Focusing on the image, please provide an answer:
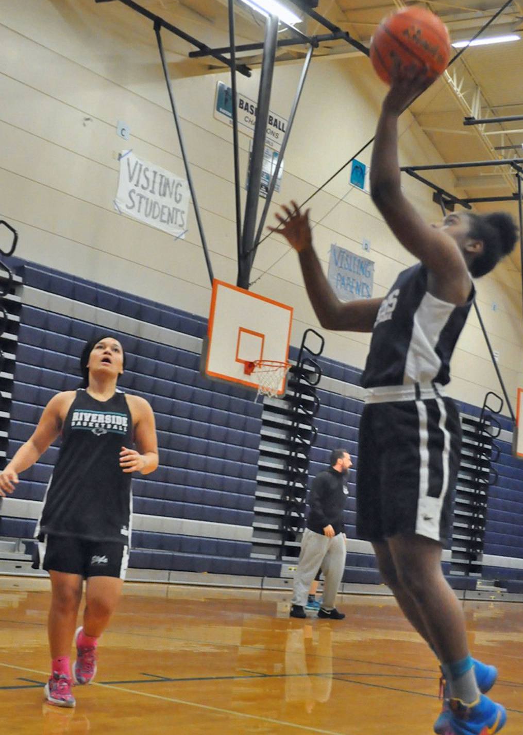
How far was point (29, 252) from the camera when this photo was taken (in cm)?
1086

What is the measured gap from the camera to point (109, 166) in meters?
11.8

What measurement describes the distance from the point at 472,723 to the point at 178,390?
9534mm

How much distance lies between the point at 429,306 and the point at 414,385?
244 millimetres

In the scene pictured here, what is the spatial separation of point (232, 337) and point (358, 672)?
5159 mm

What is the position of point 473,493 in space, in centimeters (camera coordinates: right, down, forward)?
(380, 225, 1890)

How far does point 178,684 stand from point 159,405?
6.91m

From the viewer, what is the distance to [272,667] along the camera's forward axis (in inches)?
254

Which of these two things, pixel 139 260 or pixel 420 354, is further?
pixel 139 260

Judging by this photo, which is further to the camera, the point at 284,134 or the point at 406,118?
the point at 406,118

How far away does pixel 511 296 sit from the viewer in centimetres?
2128

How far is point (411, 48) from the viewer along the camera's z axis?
9.91ft

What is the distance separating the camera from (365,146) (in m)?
14.1

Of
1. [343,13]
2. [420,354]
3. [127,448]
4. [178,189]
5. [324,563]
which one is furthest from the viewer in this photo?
[343,13]

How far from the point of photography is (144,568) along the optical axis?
11.8 m

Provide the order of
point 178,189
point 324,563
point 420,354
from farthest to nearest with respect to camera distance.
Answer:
point 178,189
point 324,563
point 420,354

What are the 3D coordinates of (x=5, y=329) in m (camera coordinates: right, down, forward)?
(-2.52, -0.37, 10.43)

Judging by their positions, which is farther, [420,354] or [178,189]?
[178,189]

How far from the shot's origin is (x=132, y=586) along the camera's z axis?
11377mm

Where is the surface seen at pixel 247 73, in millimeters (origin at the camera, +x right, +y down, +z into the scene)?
(-190, -3868, 13825)

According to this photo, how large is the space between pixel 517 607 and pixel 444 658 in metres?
16.1

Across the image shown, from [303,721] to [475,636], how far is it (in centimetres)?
644

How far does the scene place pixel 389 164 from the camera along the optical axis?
298cm
